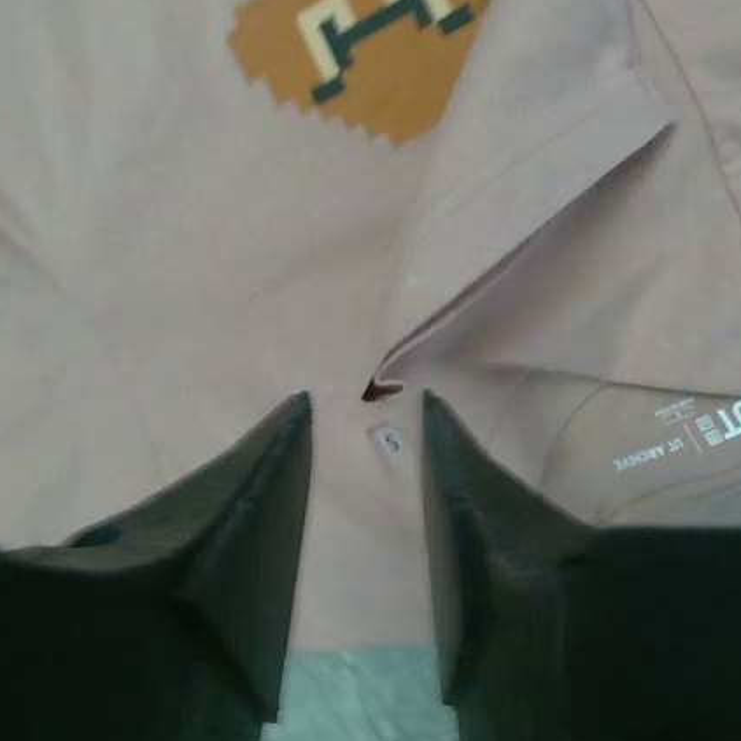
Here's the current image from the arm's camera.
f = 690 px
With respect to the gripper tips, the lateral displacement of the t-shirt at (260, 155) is 1.8 in left.
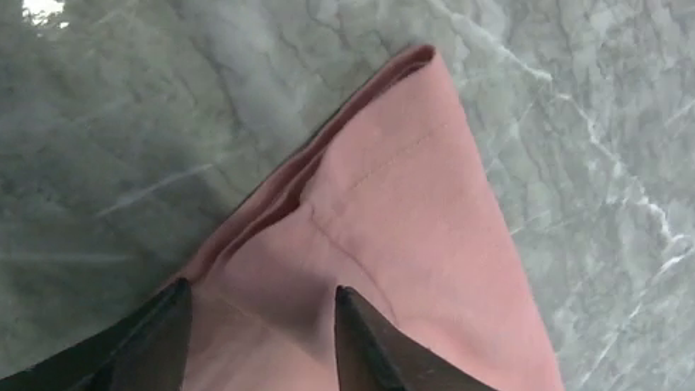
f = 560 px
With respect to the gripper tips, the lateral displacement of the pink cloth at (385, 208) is 1.5 in right.
